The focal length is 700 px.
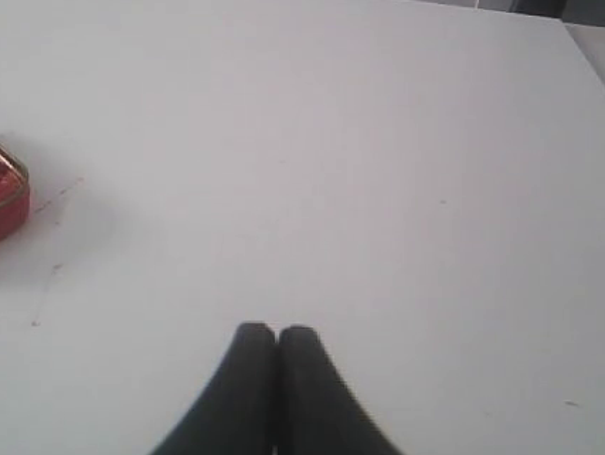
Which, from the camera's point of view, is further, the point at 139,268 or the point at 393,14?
the point at 393,14

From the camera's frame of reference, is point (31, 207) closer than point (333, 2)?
Yes

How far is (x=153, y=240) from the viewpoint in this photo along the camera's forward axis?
0.372 metres

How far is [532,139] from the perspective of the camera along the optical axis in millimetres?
493

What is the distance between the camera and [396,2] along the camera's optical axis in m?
0.665

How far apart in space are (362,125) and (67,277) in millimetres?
231

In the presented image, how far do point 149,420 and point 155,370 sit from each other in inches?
0.96

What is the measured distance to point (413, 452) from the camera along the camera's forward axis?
11.64 inches

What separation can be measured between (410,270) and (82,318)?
0.553 feet

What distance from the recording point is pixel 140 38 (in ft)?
1.800

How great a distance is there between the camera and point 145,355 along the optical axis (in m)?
0.315

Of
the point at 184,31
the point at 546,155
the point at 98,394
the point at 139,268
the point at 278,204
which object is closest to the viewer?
the point at 98,394

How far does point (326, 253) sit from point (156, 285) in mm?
93

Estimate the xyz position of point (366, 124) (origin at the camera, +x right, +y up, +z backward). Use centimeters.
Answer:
(4.4, 7.2, -48.6)

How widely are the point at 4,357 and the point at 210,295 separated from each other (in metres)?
0.096

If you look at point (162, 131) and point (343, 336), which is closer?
point (343, 336)

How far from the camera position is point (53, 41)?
0.529m

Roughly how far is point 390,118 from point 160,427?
0.287 metres

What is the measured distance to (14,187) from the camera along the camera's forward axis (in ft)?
1.180

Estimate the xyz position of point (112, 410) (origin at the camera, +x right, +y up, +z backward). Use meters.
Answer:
(-0.079, -0.075, -0.293)

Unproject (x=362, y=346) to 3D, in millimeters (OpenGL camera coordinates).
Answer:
(28, -56, -334)

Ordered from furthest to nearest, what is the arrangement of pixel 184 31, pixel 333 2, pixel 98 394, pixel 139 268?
pixel 333 2
pixel 184 31
pixel 139 268
pixel 98 394

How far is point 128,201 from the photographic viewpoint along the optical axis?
39.4 cm
